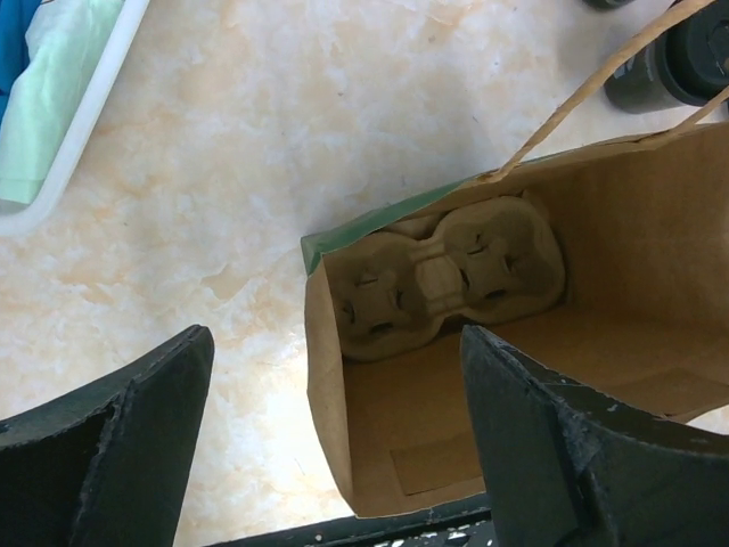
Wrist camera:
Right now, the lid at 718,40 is 0.42 meters from the gripper tips.
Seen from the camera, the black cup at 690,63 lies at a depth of 0.37 meters.
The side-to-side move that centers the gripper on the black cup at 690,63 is 0.27 meters right.
